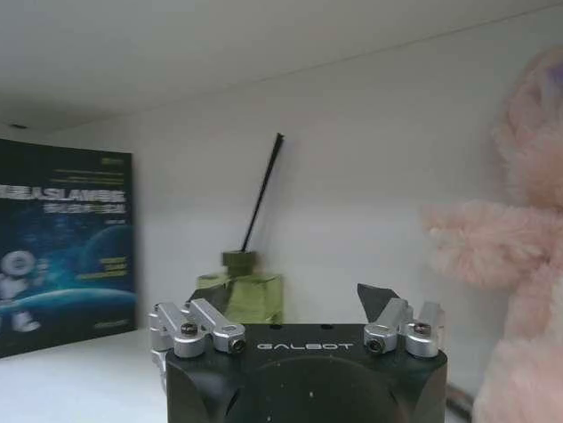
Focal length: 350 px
**Question:** Which one is closer up, the surface at (348, 148) or the surface at (521, 45)?
**Answer:** the surface at (521, 45)

**Question:** What's the distance between the surface at (521, 45) and the surface at (376, 213)? Write numbers in words.
**Answer:** five inches

**Question:** From this vantage point, how far off is the surface at (432, 118)? Write numbers in words.
**Answer:** ten inches

**Question:** how far away is the surface at (415, 193) from the camera in this shot
Write numbers in words.
**Answer:** ten inches

**Question:** Depth to the surface at (431, 144), please. Write numbers in words.
**Answer:** ten inches

**Question:** Where along the depth axis is the surface at (376, 213), counting from the camera? Write numbers in words.
**Answer:** ten inches

**Question:** Can you measure the surface at (432, 118) to the surface at (415, 193)? Write numbers in words.
**Answer:** two inches

